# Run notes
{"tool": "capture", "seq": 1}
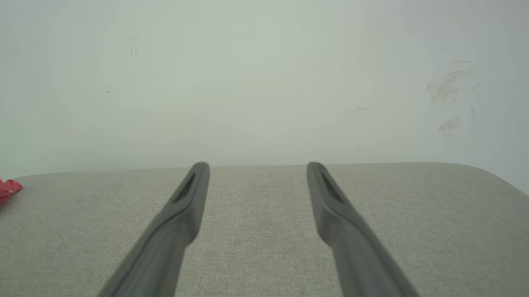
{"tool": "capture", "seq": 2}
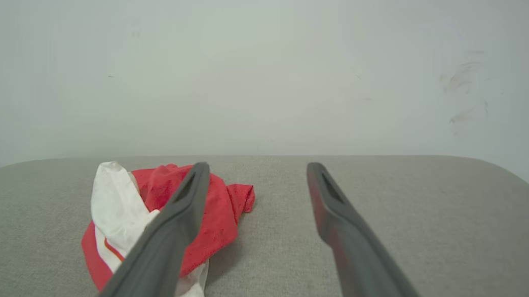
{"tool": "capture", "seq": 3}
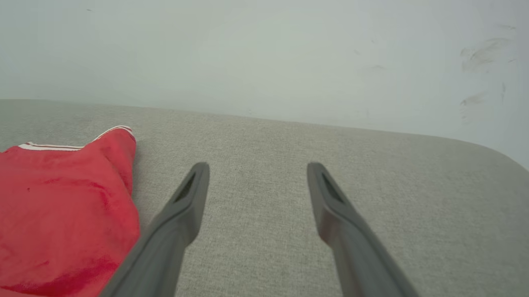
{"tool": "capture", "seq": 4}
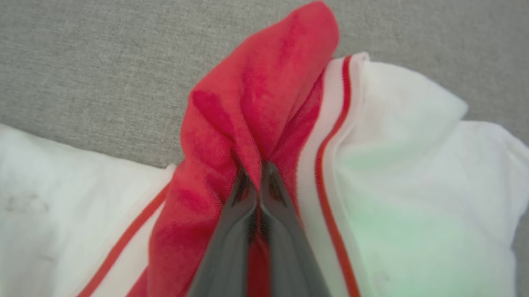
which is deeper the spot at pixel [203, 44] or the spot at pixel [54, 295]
That's the spot at pixel [203, 44].
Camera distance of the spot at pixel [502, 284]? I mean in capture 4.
Roughly 4.4in from the viewpoint.
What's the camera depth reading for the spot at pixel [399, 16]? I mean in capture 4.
The spot at pixel [399, 16] sits about 5.7in away.
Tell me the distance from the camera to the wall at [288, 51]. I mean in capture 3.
About 20.8in.
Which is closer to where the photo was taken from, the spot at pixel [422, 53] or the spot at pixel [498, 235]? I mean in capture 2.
I'd say the spot at pixel [498, 235].
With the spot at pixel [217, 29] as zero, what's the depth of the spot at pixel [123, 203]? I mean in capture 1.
Around -6.9in, I think.
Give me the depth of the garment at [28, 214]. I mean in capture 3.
7.4in or so.
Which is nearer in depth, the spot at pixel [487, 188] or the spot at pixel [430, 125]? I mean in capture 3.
The spot at pixel [487, 188] is closer to the camera.
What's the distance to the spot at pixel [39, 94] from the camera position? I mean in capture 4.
Maybe 4.0in.
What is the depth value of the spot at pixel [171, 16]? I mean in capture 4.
The depth is 4.7in.
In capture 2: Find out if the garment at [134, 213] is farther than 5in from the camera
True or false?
True.
